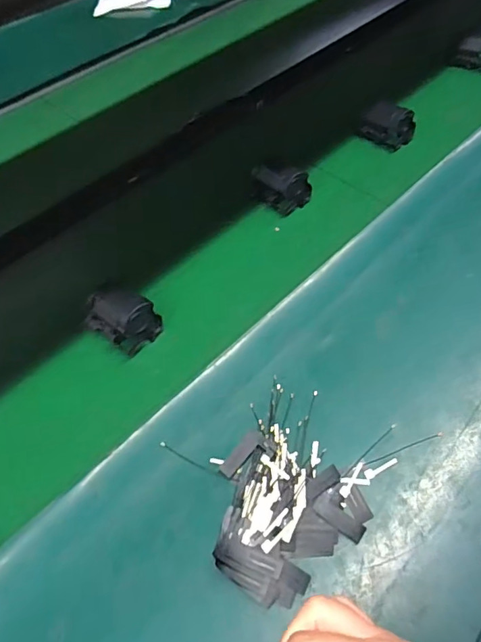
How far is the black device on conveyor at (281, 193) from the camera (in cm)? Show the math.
Edges: (255, 189), (312, 189)
Actual size ~ 7.0 cm
Size in pixels = 312 - 255 = 57 px
Focal length ~ 460 px
Depth = focal length * actual size / size in pixels = 460 * 7.0 / 57 = 56.5 cm
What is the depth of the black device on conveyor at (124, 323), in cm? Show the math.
Edges: (90, 296), (155, 340)
Actual size ~ 7.8 cm
Size in pixels = sqrt((155 - 90)**2 + (340 - 296)**2) = 78 px
Depth = focal length * actual size / size in pixels = 460 * 7.8 / 78 = 46.0 cm
